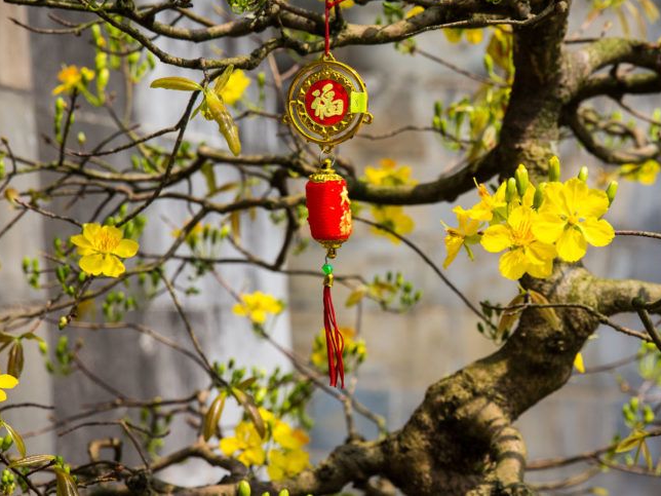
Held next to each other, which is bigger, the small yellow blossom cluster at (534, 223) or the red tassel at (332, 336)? small yellow blossom cluster
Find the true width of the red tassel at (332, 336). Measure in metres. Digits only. 0.010
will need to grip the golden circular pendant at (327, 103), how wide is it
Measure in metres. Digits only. 0.045
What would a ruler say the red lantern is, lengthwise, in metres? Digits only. 0.053
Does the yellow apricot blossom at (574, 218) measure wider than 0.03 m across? yes
